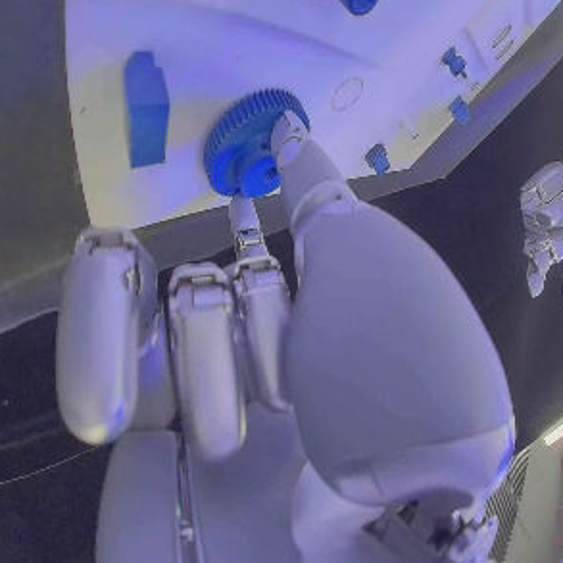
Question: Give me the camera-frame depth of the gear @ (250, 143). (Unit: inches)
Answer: Roughly 4.6 in

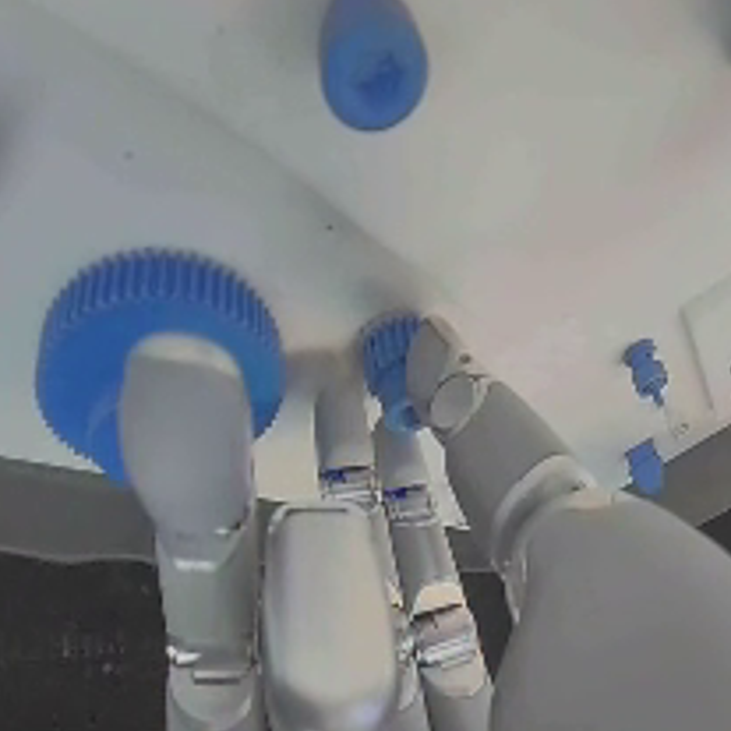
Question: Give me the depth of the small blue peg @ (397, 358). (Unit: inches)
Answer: Roughly 5.0 in

